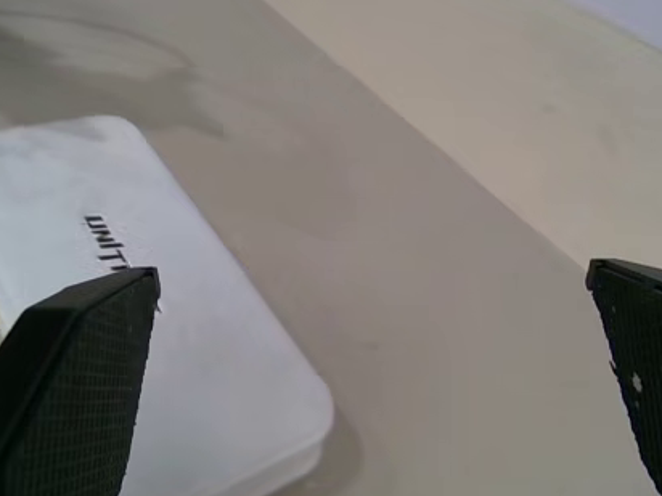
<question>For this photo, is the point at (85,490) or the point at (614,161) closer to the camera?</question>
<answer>The point at (85,490).</answer>
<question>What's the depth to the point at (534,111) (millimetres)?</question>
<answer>495 millimeters.</answer>
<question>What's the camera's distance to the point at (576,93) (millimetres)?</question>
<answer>542 millimeters.</answer>
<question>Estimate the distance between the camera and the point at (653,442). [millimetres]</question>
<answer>83 millimeters.</answer>
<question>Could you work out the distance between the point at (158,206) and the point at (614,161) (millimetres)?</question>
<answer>347 millimeters.</answer>
